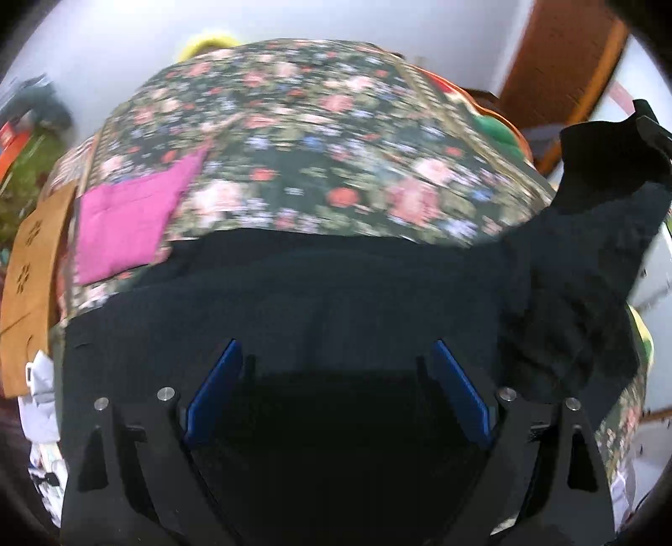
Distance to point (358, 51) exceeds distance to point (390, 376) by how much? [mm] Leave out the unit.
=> 286
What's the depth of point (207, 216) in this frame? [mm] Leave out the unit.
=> 223
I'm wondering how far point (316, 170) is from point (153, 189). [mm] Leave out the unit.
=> 274
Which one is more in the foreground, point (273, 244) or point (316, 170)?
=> point (273, 244)
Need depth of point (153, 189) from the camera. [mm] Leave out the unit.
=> 317
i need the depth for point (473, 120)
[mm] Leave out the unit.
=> 327
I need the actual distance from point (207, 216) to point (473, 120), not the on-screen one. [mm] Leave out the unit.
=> 411
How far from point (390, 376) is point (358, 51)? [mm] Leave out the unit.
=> 605
